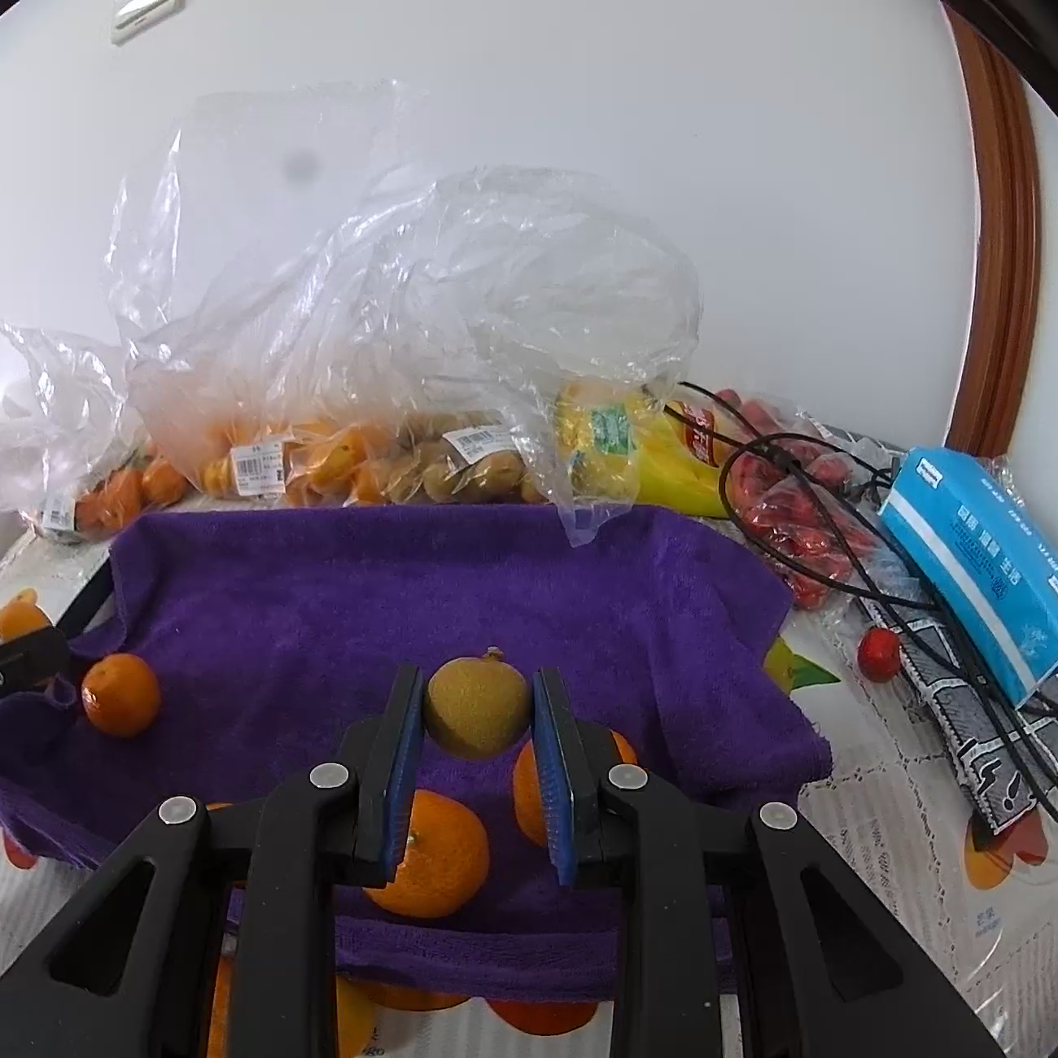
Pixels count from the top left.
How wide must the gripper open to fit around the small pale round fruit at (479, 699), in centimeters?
2.4

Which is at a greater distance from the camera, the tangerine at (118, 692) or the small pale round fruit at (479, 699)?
tangerine

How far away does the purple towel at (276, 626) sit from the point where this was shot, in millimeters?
240

